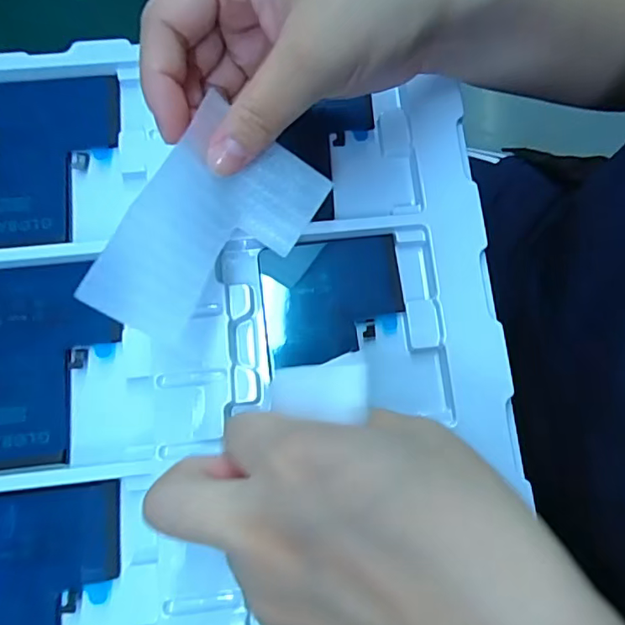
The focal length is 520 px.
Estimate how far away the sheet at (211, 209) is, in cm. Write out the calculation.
Endpoints: (276, 144), (146, 334)
Real span: about 9.2 cm
Apparent span = sqrt((276 - 146)^2 + (334 - 144)^2) = 230 px
Depth = focal length * real span / apparent span = 520 * 9.2 / 230 = 20.8 cm
